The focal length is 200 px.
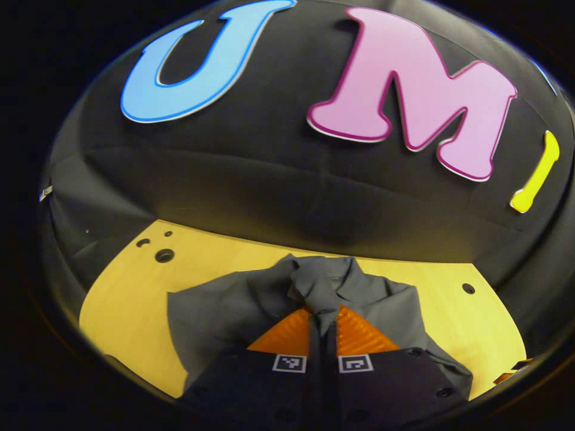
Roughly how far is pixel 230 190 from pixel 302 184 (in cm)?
13.9

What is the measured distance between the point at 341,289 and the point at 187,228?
452 mm

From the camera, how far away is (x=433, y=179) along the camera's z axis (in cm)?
25.4

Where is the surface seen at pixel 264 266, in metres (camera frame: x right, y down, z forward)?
(-0.055, 0.130, 0.418)

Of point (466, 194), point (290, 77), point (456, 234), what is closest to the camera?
point (290, 77)

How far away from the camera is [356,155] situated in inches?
10.20

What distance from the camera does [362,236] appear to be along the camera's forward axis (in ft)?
1.28

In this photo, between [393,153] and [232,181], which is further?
[232,181]

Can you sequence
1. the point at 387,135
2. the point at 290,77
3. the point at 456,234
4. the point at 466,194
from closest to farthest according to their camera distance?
the point at 290,77 → the point at 387,135 → the point at 466,194 → the point at 456,234

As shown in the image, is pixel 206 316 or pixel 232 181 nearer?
pixel 206 316

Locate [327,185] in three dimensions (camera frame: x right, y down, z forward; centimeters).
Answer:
(6.5, -5.6, 30.9)

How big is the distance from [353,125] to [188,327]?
0.41 metres

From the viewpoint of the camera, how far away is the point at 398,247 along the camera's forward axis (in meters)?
0.40

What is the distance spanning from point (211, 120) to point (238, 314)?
1.115 feet

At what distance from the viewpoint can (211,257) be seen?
42.4 cm

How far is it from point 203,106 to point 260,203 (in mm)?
228

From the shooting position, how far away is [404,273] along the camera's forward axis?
0.42 meters

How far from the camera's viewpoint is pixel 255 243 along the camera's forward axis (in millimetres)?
486

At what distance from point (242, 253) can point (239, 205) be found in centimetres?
14.6

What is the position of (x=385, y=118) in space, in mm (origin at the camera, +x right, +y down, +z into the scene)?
(126, -155, 206)

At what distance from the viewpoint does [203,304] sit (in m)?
0.27

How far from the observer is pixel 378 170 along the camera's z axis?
0.27 metres

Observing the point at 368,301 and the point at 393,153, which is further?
the point at 368,301
